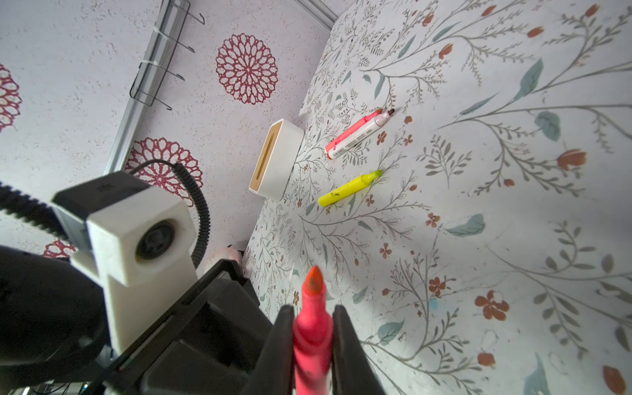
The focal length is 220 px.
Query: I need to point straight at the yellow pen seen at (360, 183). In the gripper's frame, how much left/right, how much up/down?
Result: The in-plane displacement from the gripper axis to the yellow pen seen at (360, 183) amounts to 6.1cm right and 2.6cm down.
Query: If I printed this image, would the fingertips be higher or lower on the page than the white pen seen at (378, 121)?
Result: The fingertips are lower in the image.
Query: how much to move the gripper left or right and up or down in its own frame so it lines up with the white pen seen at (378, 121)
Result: The sideways and vertical offset from the gripper's axis to the white pen seen at (378, 121) is 8.6cm right and 3.6cm up.
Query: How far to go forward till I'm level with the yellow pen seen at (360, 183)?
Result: To be level with the yellow pen seen at (360, 183), the gripper must still advance 18.7cm.
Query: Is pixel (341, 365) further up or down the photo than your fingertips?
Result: In the photo, pixel (341, 365) appears further down.
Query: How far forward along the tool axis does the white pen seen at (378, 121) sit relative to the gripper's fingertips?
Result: The axial distance from the jaws to the white pen seen at (378, 121) is 22.7cm.
